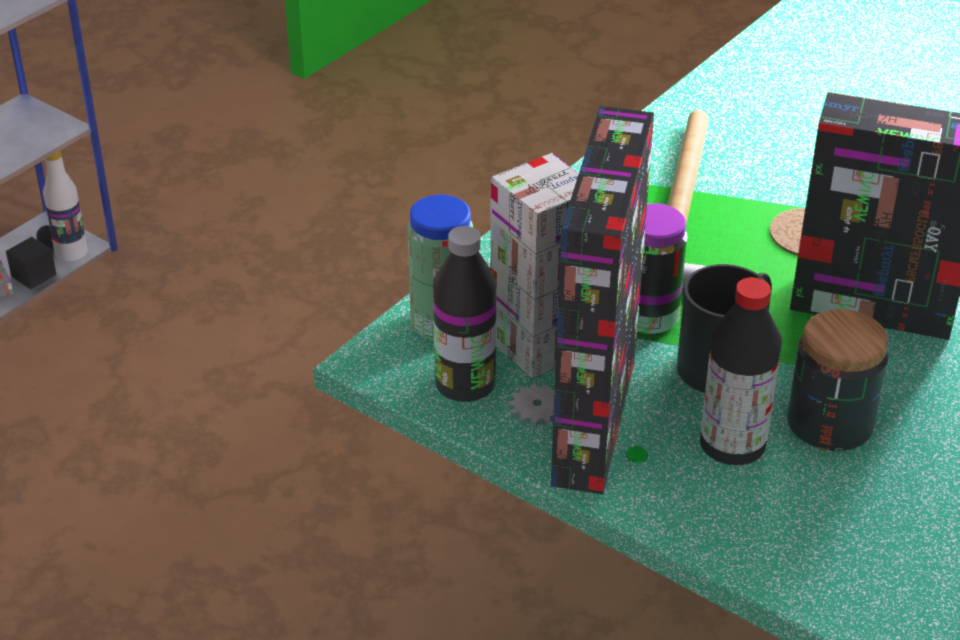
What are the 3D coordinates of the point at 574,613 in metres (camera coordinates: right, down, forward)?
(0.140, 0.435, 2.491)

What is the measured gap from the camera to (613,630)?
2.47m

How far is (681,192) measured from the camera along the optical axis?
1.89 meters

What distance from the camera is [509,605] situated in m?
2.50

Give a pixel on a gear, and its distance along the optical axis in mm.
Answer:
[528,406], 1638 mm

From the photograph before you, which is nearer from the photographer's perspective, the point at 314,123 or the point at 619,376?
the point at 619,376

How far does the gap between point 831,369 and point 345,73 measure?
229.1 cm

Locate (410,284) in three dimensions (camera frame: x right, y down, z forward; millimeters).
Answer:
(-70, -36, 1699)

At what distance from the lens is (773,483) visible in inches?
61.75

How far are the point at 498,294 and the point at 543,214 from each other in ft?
0.47

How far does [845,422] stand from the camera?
5.153 feet

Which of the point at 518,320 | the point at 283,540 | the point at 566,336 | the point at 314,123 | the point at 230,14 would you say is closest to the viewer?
the point at 566,336

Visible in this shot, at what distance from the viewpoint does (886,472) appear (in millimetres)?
1580

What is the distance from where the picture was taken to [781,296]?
70.20 inches

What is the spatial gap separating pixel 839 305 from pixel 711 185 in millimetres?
266

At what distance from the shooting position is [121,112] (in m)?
3.55

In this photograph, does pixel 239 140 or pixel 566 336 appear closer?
pixel 566 336

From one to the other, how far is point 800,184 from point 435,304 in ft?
1.82
